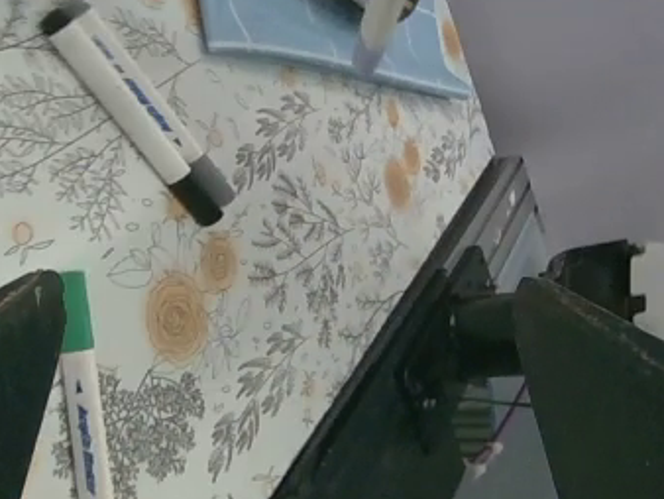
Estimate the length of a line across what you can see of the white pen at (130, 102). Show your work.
Actual size: about 12.0 cm
Endpoints: (58, 8), (219, 219)
Apparent size = sqrt((219 - 58)^2 + (219 - 8)^2) = 265 px
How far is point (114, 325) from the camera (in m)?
0.318
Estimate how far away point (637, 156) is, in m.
0.762
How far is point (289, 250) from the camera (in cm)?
43.5
